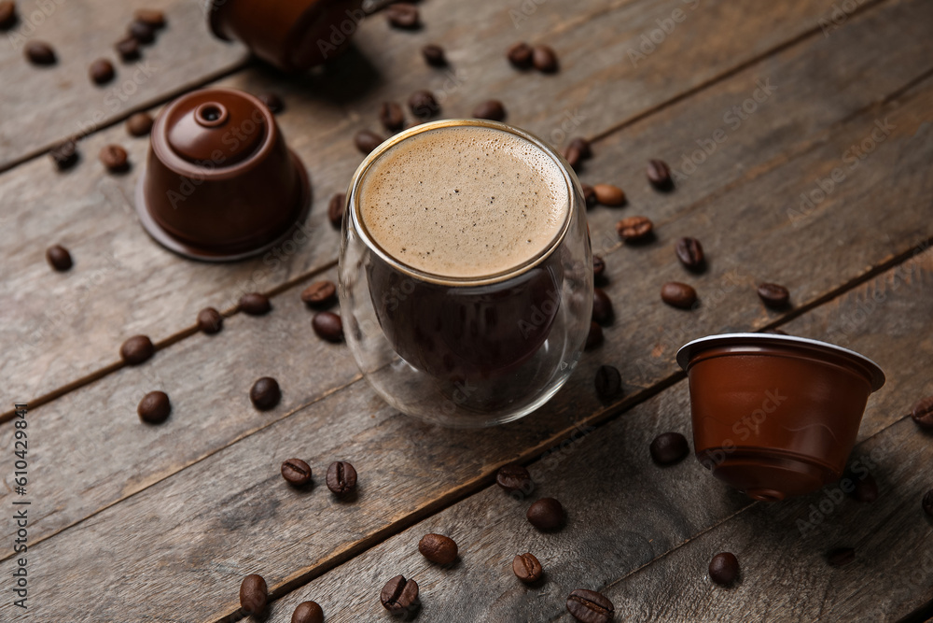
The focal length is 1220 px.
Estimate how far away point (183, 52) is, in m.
0.430
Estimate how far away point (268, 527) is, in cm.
33.9
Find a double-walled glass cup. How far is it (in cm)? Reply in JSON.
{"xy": [467, 316], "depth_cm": 30.6}
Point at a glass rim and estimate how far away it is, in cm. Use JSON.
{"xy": [442, 277], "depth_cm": 29.8}
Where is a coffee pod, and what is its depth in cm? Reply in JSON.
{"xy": [776, 410], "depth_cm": 30.8}
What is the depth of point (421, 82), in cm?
42.6
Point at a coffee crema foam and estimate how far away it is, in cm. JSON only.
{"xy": [463, 202], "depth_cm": 31.0}
